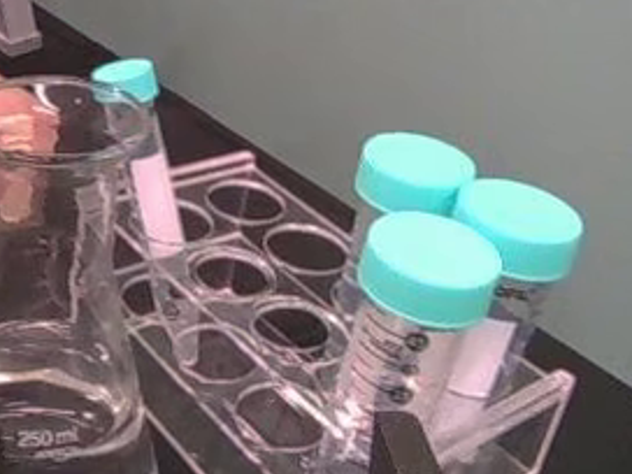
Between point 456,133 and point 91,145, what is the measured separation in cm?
70.0

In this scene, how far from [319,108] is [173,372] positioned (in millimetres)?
716

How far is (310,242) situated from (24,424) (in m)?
0.179

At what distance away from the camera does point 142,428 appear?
263 mm

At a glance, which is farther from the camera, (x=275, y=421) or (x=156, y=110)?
(x=156, y=110)

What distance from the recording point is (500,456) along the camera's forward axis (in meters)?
0.305

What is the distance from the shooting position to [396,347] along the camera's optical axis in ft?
0.804

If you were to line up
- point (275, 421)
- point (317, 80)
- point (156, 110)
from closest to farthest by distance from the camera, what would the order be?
point (275, 421) → point (156, 110) → point (317, 80)

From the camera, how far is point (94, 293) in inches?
8.93

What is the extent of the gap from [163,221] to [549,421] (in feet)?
0.453

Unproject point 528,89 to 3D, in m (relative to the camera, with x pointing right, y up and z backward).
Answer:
(0.180, 0.129, -0.824)

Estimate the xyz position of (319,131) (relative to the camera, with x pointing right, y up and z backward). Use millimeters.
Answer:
(2, 117, -1017)

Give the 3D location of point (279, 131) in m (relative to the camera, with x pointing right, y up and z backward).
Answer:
(-0.043, 0.122, -1.060)

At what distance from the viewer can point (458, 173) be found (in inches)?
11.01

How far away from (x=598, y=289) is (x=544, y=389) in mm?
583

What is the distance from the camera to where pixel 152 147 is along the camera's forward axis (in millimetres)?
311

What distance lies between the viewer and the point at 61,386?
0.759ft

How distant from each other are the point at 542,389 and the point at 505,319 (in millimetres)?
29

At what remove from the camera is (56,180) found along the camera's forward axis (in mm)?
192

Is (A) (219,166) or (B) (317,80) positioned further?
(B) (317,80)

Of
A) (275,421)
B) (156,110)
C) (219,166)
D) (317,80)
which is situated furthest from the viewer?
(317,80)

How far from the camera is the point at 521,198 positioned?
0.891 feet
